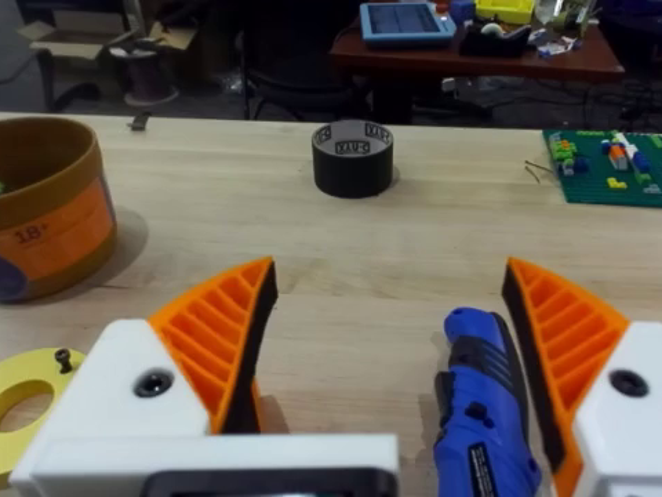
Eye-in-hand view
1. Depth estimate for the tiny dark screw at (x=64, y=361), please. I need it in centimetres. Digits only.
34.4
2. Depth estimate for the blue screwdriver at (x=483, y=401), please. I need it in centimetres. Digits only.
28.7
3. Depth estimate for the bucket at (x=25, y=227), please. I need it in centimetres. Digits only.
38.0
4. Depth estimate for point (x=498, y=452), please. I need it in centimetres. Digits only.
26.0
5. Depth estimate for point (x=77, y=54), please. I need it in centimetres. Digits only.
298.2
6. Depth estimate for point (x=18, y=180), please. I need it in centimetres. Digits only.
48.2
